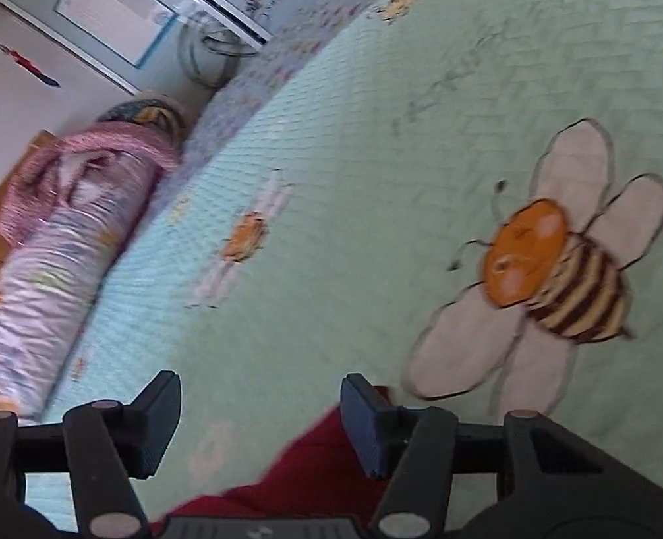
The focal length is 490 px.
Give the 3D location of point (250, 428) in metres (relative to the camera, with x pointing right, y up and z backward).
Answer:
(-0.046, -0.093, -0.274)

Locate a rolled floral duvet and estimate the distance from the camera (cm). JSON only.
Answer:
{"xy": [29, 312], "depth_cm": 94.9}

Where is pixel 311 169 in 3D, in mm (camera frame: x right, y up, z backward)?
(-17, 91, -442)

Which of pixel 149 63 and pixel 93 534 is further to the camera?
pixel 149 63

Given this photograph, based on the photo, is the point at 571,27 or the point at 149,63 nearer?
the point at 571,27

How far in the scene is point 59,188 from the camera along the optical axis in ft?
3.826

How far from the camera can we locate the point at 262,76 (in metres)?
1.047

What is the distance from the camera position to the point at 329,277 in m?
0.305

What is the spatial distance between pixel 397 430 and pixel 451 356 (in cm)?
9.8

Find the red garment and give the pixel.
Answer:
(300,470)

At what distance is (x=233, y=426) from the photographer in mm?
289

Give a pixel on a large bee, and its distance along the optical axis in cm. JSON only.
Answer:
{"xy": [551, 279], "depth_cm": 16.9}

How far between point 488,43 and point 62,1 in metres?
2.569

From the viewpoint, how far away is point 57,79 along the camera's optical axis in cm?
203.5

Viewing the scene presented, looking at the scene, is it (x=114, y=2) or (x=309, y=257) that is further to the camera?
(x=114, y=2)

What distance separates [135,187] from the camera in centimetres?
131.5

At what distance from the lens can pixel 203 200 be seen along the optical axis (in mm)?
752

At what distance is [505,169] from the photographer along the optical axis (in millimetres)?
224

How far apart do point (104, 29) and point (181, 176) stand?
5.302ft

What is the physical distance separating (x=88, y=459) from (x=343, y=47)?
637 millimetres
